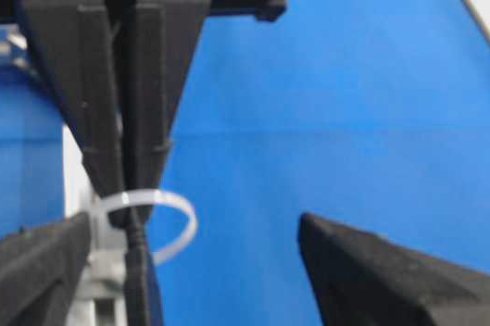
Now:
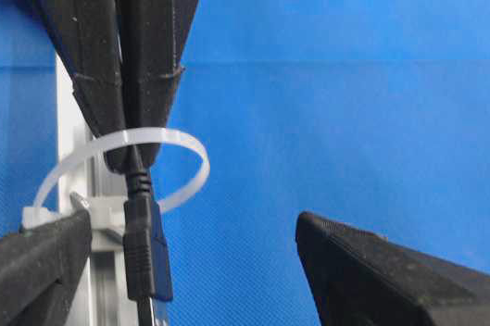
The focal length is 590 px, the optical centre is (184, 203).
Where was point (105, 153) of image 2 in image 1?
[107, 213]
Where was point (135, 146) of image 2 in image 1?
[133, 207]
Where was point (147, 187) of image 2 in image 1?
[143, 241]
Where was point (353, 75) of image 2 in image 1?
[328, 142]
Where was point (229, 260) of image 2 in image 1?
[217, 308]
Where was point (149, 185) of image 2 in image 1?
[145, 239]
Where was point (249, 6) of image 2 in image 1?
[234, 82]
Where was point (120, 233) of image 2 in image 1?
[120, 282]
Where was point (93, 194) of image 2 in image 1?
[96, 249]
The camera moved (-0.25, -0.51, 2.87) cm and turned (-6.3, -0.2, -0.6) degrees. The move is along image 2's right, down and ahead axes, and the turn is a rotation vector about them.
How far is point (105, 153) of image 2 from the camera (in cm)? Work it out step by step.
Match in image 1: (107, 213)
Lens distortion: small
Corrected for the turn = (107, 213) rotated by (6.3, 0.2, 0.6) degrees = (109, 147)
Parallax in y = 147 − 153 = -6 px, too small to triangulate
Depth ≈ 17.3 cm
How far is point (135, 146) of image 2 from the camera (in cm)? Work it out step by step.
Match in image 1: (133, 207)
Lens distortion: small
Corrected for the turn = (133, 207) rotated by (6.3, 0.2, 0.6) degrees = (135, 141)
Parallax in y = 141 − 146 = -5 px, too small to triangulate
Depth ≈ 17.2 cm
